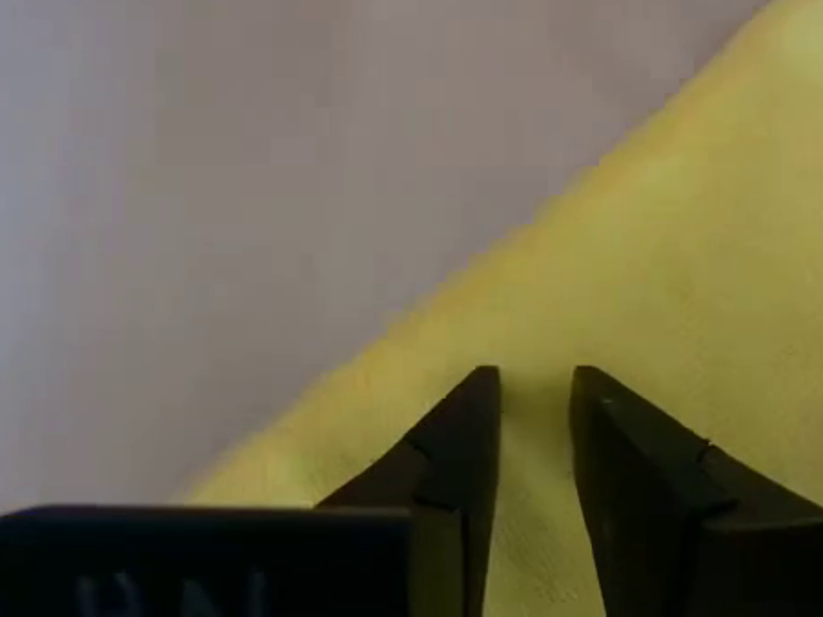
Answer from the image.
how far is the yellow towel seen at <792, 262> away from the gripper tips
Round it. 2 in from the fingertips.
